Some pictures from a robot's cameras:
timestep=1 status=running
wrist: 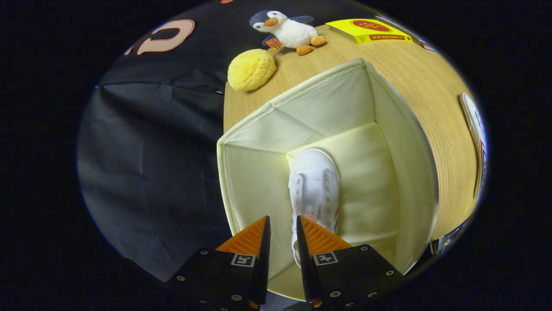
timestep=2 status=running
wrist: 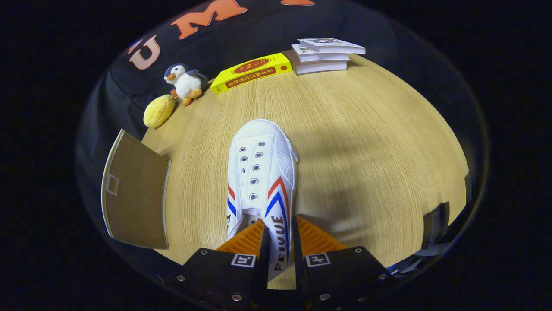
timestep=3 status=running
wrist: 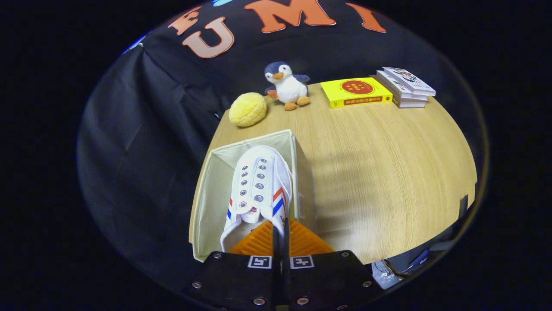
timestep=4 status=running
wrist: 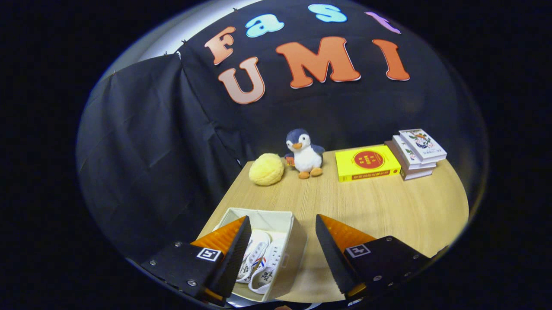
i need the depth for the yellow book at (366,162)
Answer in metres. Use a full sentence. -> In this image, the depth of the yellow book at (366,162) is roughly 0.479m.
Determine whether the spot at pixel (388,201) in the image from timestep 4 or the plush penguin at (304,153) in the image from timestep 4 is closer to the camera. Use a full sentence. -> Between the spot at pixel (388,201) in the image from timestep 4 and the plush penguin at (304,153) in the image from timestep 4, the lens is nearest to the spot at pixel (388,201) in the image from timestep 4.
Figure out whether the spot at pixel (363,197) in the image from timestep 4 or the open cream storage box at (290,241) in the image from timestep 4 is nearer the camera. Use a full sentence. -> From the camera's viewpoint, the closer of the open cream storage box at (290,241) in the image from timestep 4 and the spot at pixel (363,197) in the image from timestep 4 is the open cream storage box at (290,241) in the image from timestep 4.
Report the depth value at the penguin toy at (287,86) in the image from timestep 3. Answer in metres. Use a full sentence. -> The range from the camera to the penguin toy at (287,86) in the image from timestep 3 is 0.446m.
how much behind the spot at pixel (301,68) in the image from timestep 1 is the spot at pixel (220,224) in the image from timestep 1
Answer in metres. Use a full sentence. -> The front-to-back separation from the spot at pixel (301,68) in the image from timestep 1 back to the spot at pixel (220,224) in the image from timestep 1 is 0.378m.
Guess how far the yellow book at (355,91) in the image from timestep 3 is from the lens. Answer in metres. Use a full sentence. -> The yellow book at (355,91) in the image from timestep 3 appears at a camera distance of 0.406m.
